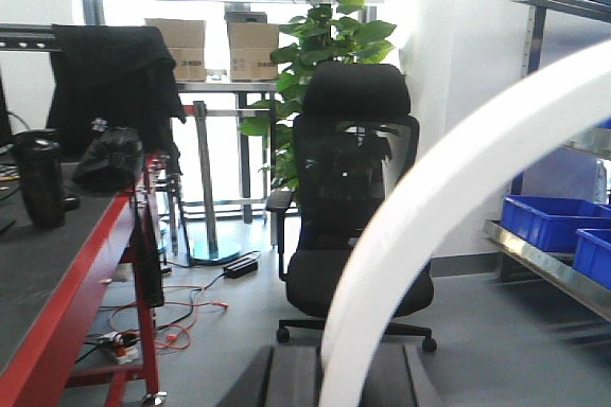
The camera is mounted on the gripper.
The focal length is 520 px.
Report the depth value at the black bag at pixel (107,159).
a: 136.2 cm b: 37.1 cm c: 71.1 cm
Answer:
a
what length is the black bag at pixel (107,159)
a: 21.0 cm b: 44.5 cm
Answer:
a
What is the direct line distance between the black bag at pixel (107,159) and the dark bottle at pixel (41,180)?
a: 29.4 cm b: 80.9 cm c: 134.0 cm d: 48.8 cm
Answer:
a
